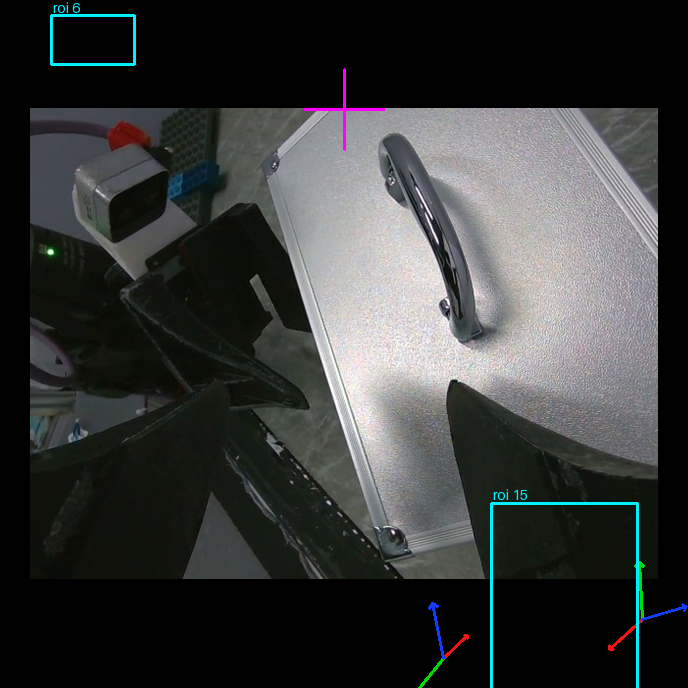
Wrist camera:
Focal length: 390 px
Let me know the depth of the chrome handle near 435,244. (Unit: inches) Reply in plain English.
That's 5.6 inches.

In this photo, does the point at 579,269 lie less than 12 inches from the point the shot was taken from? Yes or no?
yes

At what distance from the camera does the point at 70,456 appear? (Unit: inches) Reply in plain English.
About 3.0 inches from the camera.

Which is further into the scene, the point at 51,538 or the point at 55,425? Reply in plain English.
The point at 55,425, by depth.

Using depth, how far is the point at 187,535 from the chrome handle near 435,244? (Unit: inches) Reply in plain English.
The distance is about 4.9 inches.

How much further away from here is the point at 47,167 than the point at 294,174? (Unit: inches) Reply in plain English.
Close to 13.0 inches.

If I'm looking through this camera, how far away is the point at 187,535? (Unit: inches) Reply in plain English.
About 4.4 inches.

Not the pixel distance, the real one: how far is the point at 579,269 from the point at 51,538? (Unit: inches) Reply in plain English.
Somewhere around 6.7 inches.

